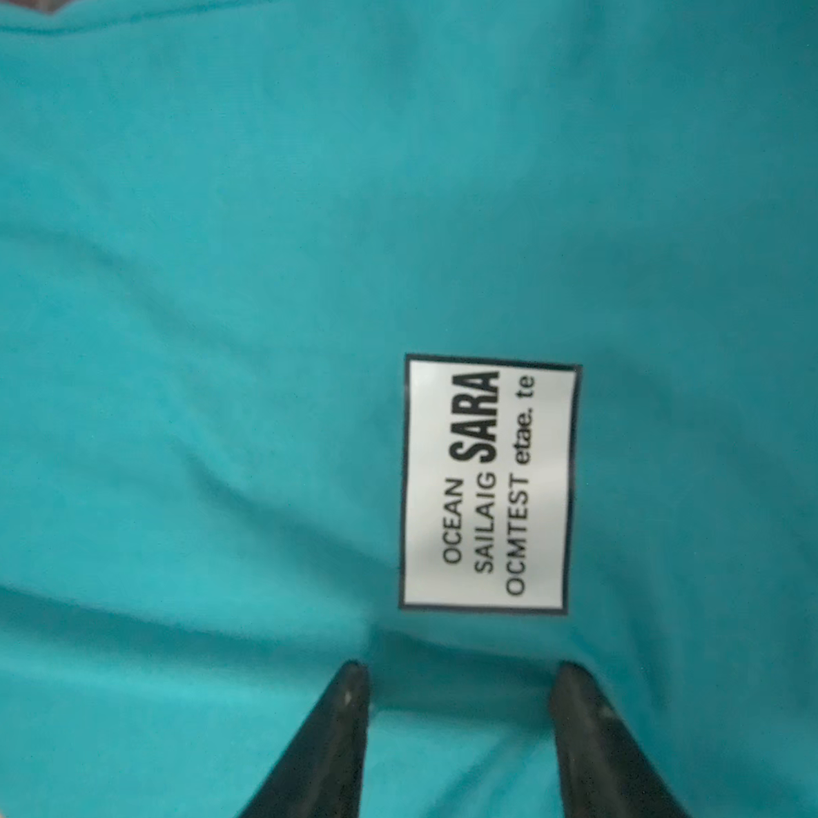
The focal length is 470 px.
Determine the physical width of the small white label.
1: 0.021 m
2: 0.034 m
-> 2
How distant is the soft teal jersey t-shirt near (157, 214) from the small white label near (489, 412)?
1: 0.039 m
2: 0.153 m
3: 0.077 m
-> 3
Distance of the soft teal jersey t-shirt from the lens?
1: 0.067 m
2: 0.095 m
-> 2
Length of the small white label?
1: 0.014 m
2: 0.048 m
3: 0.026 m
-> 2
